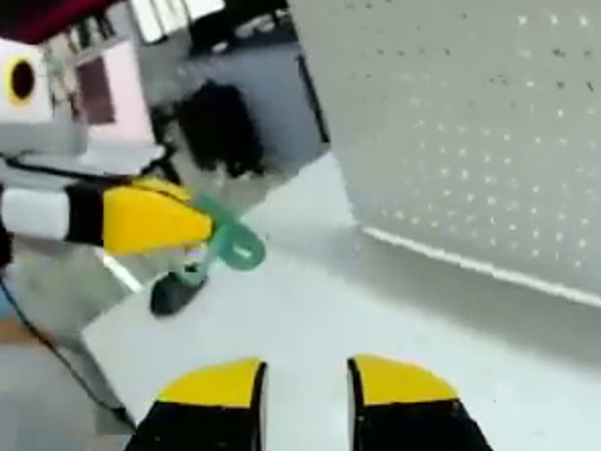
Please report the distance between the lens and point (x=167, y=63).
472.2 centimetres or so.

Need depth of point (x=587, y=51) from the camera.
It's 24.8 centimetres away.

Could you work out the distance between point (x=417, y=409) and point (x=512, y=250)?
I'd say 39.4 centimetres.

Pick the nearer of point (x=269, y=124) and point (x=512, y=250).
I'd say point (x=512, y=250).

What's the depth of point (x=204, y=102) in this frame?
259.4 centimetres from the camera.

